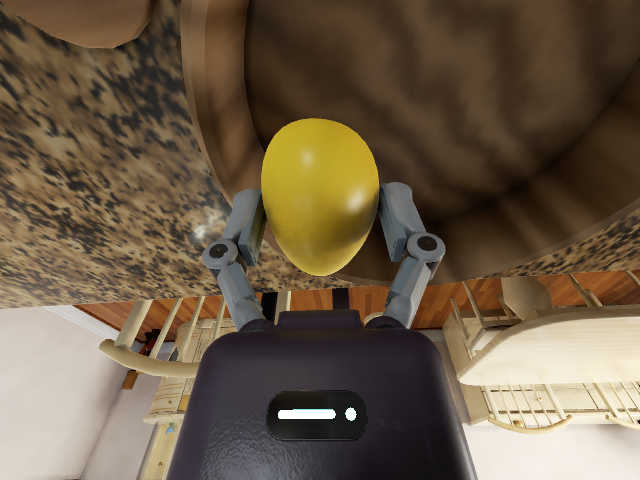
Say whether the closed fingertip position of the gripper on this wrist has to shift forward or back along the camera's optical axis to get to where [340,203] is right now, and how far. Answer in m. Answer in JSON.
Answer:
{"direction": "back", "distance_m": 0.028}

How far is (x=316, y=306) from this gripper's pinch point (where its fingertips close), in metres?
2.389

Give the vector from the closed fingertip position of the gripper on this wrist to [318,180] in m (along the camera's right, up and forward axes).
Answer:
(-0.001, 0.005, -0.032)

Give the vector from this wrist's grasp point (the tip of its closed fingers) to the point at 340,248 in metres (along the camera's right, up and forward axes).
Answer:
(0.007, -0.019, -0.016)

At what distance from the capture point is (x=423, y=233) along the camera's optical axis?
0.307ft

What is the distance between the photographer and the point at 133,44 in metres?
0.166

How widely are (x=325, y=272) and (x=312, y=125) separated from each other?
0.062 meters

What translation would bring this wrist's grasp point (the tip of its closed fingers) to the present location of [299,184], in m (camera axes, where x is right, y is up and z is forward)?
(-0.008, 0.004, -0.031)

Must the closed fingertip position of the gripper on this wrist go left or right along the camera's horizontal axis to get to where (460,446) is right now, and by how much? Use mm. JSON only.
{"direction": "right", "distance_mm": 24}

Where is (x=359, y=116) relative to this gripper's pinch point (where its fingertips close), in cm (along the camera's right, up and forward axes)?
(2.8, 7.6, 7.0)

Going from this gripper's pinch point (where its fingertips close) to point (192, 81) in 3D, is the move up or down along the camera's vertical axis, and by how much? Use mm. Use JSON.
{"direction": "up", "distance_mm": 53}

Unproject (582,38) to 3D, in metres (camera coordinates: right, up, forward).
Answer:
(0.159, 0.122, 0.154)

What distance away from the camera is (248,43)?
154 mm

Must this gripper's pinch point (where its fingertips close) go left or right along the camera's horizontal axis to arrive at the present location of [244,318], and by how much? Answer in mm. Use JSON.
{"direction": "left", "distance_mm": 25}

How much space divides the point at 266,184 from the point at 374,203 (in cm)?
4.5

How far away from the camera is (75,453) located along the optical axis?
230.3 centimetres

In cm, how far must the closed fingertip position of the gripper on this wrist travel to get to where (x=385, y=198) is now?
2.9

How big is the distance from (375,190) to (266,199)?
44mm

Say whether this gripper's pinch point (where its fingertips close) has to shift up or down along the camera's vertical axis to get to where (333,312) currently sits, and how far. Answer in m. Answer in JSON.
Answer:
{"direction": "down", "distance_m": 0.034}

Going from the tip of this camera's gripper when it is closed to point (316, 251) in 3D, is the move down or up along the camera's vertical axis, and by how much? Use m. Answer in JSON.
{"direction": "down", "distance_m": 0.020}
